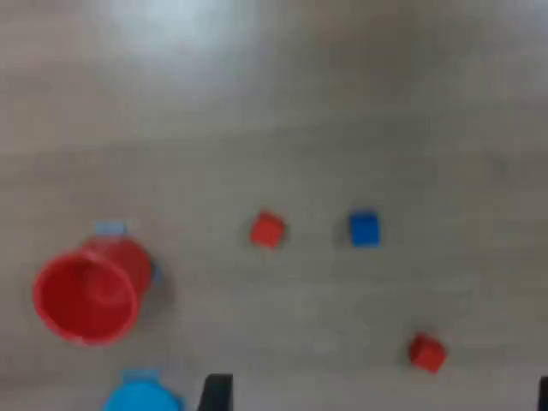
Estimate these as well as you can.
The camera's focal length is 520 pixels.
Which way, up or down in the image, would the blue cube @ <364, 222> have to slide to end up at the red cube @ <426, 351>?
down

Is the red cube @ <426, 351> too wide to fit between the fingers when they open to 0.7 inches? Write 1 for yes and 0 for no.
1

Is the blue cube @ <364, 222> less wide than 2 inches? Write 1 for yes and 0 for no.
1

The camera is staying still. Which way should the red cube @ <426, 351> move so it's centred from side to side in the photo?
left

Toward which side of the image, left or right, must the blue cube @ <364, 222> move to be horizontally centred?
left

